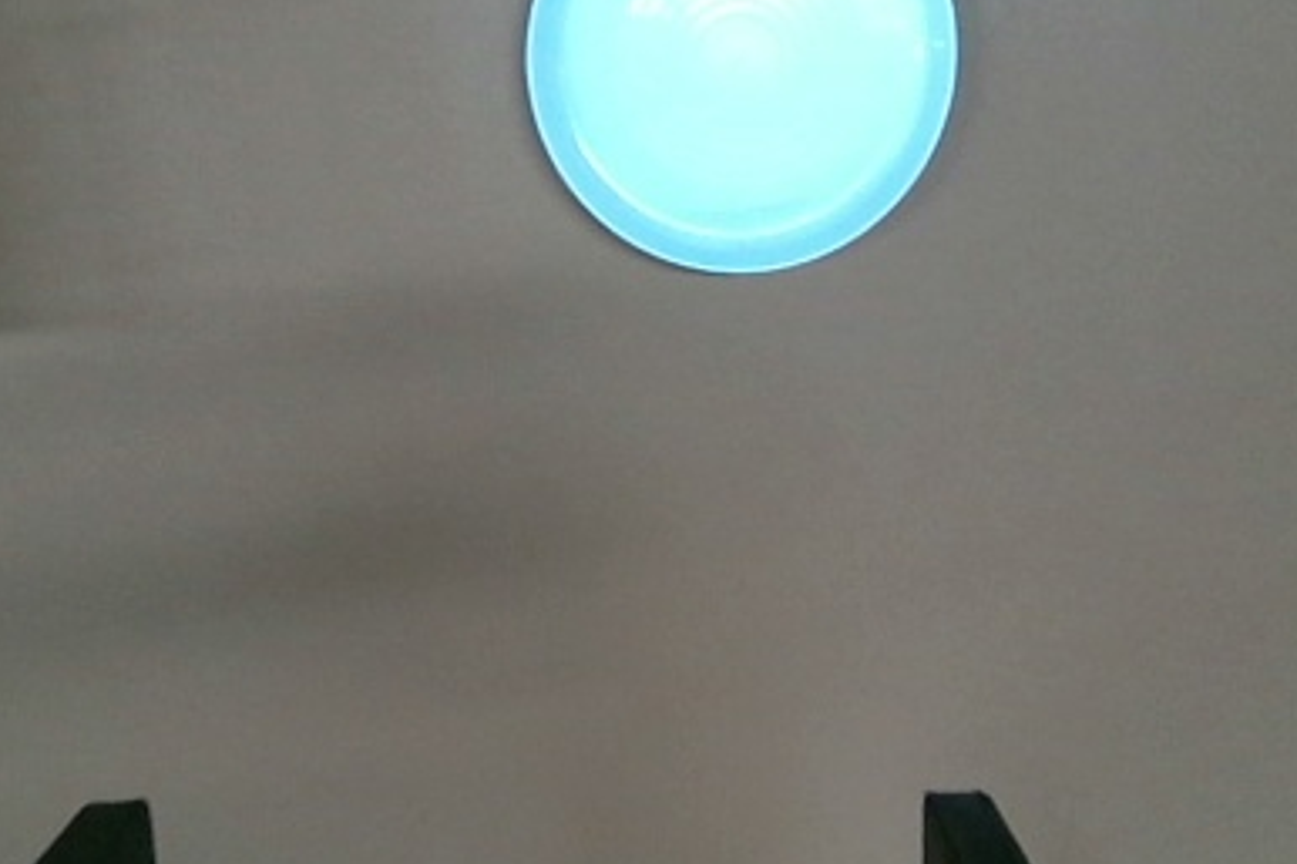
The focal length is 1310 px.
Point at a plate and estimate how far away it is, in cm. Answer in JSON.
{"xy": [740, 15], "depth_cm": 56.7}
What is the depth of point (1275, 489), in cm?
61.3
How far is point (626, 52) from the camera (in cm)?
57.1
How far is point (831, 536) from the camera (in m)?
0.616
